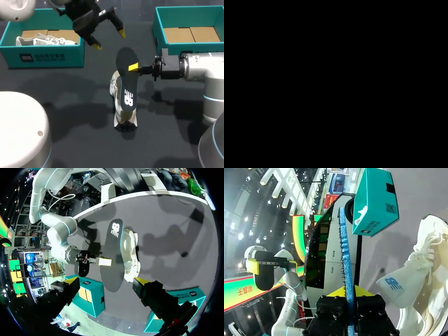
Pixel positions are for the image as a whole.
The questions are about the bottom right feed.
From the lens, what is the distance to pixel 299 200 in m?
6.493

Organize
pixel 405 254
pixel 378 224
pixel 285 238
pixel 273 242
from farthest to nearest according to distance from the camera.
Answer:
pixel 285 238
pixel 273 242
pixel 378 224
pixel 405 254

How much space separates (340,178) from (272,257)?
778.1cm

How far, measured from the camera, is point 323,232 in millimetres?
2651

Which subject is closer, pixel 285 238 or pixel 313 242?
pixel 313 242

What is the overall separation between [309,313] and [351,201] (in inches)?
142.27

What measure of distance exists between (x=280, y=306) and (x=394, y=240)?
7.480m

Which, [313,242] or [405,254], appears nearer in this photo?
[405,254]

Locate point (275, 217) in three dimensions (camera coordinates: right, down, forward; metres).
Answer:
(-3.802, -2.071, 5.108)

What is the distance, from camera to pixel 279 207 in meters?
5.180

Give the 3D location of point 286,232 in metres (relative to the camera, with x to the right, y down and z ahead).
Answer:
(-3.470, -1.285, 6.261)

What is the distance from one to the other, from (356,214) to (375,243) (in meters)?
0.277

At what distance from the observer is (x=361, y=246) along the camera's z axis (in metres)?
2.634

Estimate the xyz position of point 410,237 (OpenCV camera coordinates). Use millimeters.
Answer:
(241, -47, 256)

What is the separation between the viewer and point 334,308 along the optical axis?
0.245 feet

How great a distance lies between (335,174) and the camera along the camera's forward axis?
582.6cm

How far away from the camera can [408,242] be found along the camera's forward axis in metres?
0.269

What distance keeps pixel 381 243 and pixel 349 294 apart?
0.473 meters

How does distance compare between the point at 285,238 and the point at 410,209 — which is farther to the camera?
the point at 285,238

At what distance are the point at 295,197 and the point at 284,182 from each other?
1.557 m

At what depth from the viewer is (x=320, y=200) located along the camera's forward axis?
263.94 inches

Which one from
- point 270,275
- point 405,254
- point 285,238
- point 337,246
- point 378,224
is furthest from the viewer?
point 285,238

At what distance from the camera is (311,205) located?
673.7 cm
